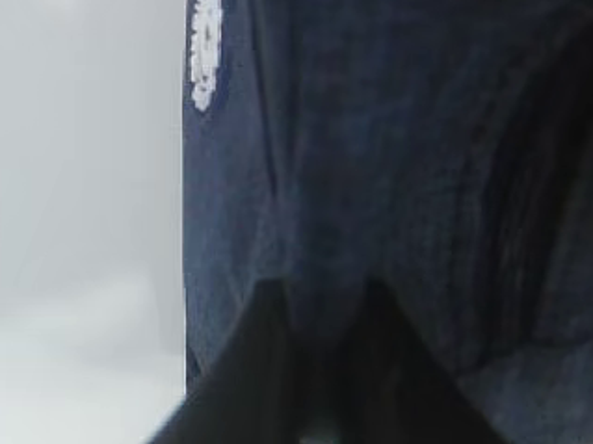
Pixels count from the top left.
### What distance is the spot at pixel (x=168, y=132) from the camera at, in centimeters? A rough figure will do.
Approximately 24 centimeters

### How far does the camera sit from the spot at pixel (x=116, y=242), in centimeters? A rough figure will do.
Approximately 23 centimeters

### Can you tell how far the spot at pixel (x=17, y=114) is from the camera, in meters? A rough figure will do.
Approximately 0.24 meters

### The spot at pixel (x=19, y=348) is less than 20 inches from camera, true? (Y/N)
Y

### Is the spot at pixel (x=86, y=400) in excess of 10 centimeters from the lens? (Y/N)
Y

